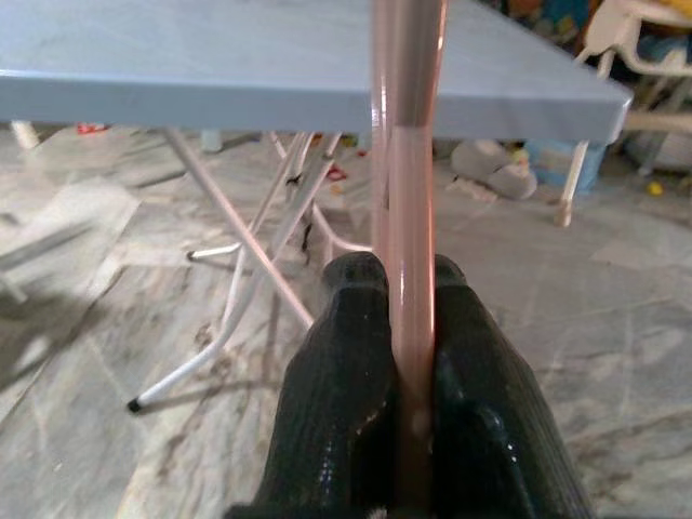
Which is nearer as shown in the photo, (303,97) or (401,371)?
(401,371)

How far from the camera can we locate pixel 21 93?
0.366 m

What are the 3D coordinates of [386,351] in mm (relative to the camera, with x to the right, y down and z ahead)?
(6, 13, 62)

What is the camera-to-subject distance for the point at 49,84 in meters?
0.363

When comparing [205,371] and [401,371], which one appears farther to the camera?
[205,371]

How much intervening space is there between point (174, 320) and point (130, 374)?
17.6cm

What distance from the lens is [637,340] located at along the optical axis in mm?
1154

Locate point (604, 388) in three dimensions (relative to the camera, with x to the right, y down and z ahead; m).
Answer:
(0.603, 0.309, 1.024)

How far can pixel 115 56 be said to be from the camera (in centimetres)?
39.6

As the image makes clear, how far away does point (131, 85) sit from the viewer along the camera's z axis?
36.4 centimetres

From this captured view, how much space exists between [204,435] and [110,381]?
0.264 metres

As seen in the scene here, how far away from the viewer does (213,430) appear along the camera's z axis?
35.33 inches

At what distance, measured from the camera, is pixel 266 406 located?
3.107 ft

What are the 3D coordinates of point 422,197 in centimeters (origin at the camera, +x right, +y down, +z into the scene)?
(1.2, -0.9, 6.9)

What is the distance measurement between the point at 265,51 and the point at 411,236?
0.423 metres

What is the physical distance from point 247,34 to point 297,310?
1.573ft

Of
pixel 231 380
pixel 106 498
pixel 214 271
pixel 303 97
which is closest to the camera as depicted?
pixel 303 97

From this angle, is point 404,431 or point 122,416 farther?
point 122,416

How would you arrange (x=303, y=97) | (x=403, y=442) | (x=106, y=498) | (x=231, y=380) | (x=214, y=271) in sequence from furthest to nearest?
(x=214, y=271)
(x=231, y=380)
(x=106, y=498)
(x=303, y=97)
(x=403, y=442)

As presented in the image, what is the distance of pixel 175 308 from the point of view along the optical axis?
1155mm

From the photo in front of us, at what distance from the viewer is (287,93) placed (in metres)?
0.372

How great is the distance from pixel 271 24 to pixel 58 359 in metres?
0.912

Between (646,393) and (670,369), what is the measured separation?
12.9 centimetres
